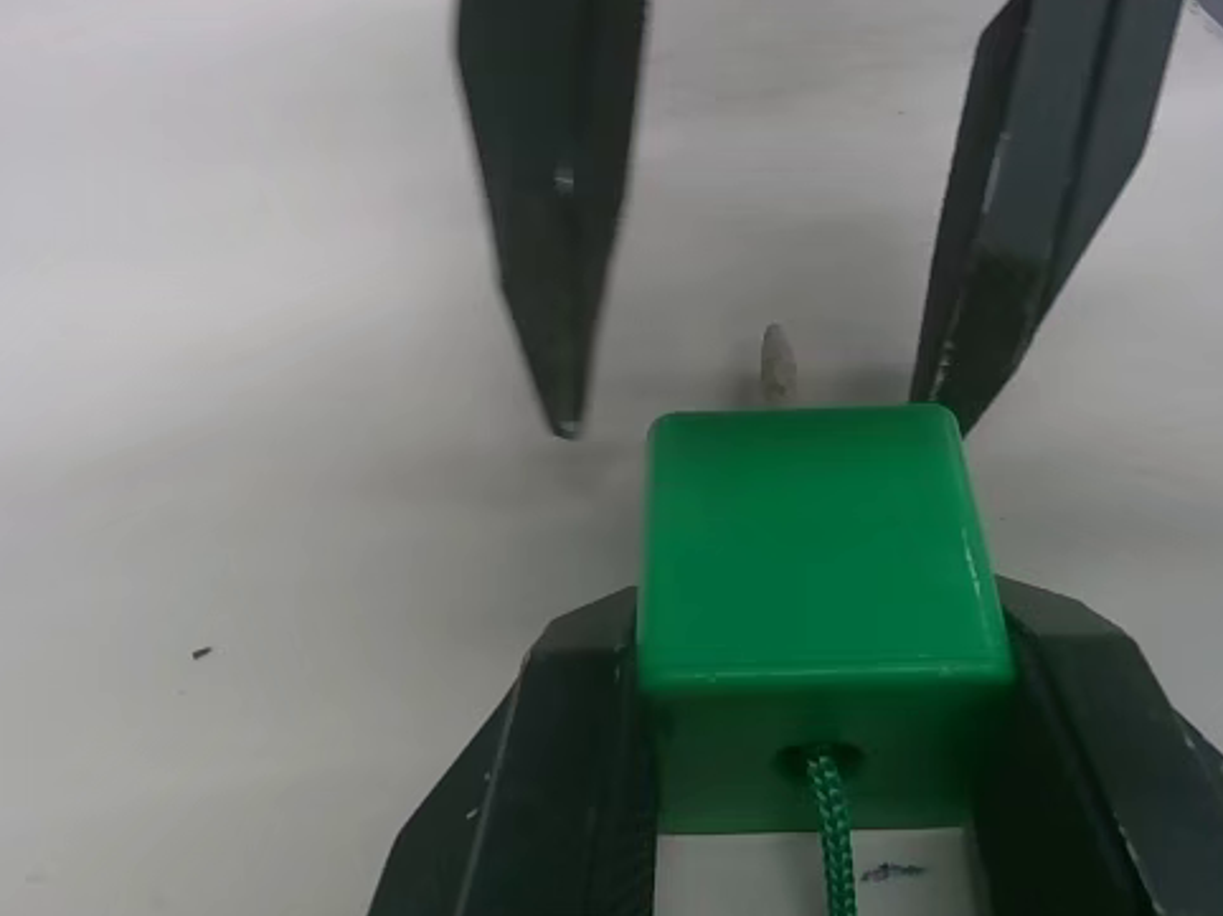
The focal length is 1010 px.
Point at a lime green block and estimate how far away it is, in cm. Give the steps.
Position in the image: (820, 597)
Edge pixels: (639, 624), (999, 613)
Apparent size = sqrt((999 - 639)^2 + (624 - 613)^2) = 360 px
Real size ≈ 2.7 cm
Depth = focal length * real size / apparent size = 1010 * 2.7 / 360 = 7.6 cm
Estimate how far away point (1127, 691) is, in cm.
7.1
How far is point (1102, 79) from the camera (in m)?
0.090
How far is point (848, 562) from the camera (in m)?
0.079
